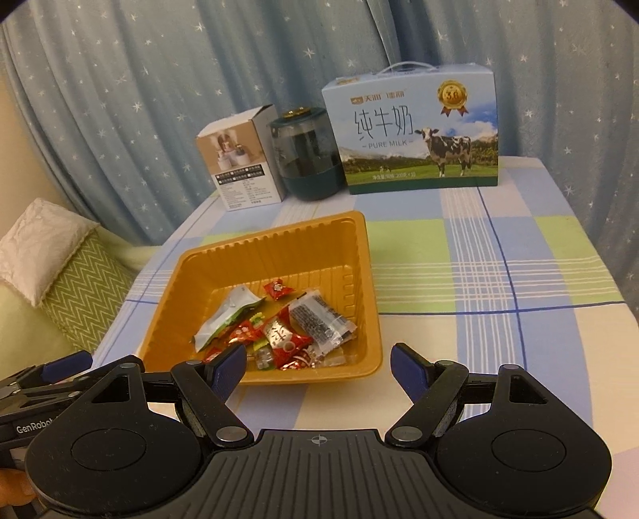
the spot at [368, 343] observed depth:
23.8 centimeters
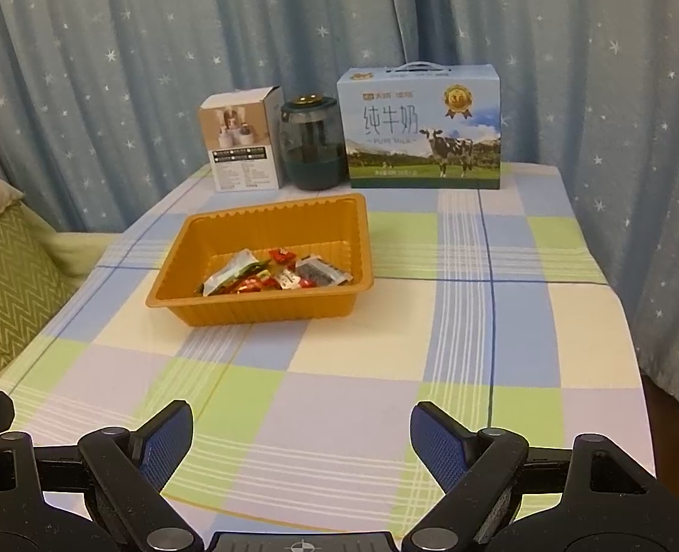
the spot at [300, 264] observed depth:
60.5 centimeters
